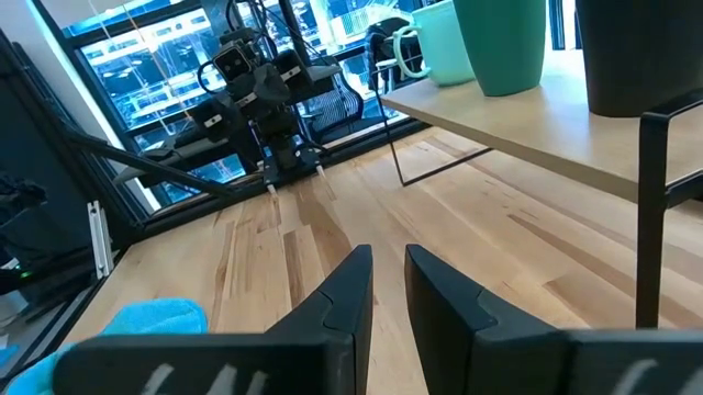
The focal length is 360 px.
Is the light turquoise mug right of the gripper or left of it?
Right.
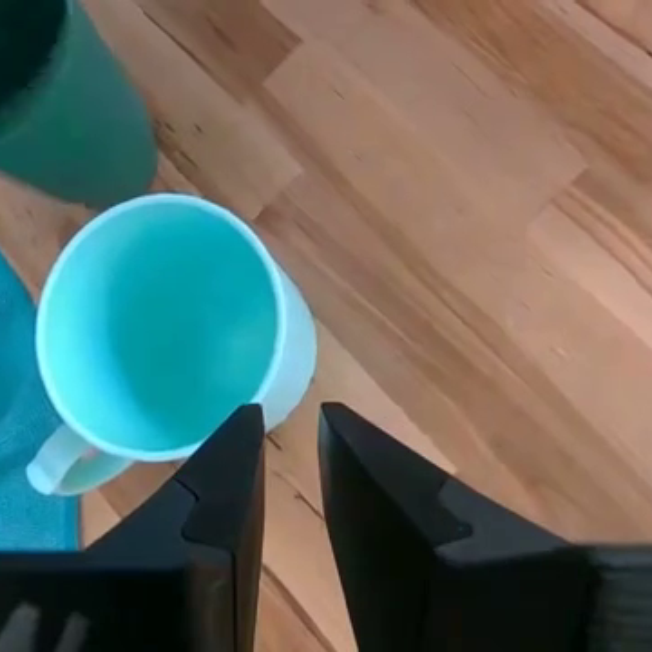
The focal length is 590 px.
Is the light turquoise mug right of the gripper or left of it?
Left.
